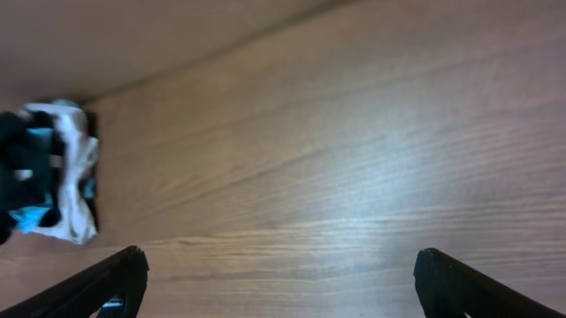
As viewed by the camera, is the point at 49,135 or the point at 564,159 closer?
the point at 564,159

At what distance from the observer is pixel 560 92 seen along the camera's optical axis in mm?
375

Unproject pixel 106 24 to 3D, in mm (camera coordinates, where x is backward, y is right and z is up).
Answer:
(-468, -286, 220)

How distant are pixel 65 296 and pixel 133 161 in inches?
26.06

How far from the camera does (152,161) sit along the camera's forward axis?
24.91 inches

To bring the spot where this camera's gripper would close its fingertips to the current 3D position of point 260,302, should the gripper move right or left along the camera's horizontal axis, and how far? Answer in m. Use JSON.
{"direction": "left", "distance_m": 0.034}

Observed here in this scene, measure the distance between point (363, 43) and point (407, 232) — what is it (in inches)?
12.43

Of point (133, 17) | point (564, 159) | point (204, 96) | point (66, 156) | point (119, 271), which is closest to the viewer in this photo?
point (119, 271)

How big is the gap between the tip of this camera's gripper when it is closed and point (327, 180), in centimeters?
39.0

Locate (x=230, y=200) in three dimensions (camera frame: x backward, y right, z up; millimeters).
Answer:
(-542, -94, -82)

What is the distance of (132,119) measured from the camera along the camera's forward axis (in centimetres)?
67.9

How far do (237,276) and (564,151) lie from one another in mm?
515

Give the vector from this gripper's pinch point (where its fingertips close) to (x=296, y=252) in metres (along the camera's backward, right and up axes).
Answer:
(-0.384, 0.027, -0.123)

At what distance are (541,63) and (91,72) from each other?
802 mm

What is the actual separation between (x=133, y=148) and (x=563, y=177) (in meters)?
0.762

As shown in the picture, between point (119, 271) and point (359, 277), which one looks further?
point (359, 277)

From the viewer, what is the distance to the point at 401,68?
18.02 inches

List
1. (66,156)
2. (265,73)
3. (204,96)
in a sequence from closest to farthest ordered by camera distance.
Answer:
1. (265,73)
2. (204,96)
3. (66,156)

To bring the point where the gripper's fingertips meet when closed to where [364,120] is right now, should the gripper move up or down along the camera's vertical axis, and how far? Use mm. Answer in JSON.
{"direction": "up", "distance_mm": 96}

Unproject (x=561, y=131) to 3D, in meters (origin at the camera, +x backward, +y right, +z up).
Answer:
(-0.369, 0.364, 0.035)

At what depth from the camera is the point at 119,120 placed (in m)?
0.695

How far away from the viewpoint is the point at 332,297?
446 millimetres

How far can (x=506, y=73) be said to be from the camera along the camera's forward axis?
401 mm

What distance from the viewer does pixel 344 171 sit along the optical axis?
1.536ft

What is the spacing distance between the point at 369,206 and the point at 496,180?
0.173 m

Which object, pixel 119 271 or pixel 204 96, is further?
pixel 204 96

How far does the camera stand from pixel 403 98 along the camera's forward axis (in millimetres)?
450
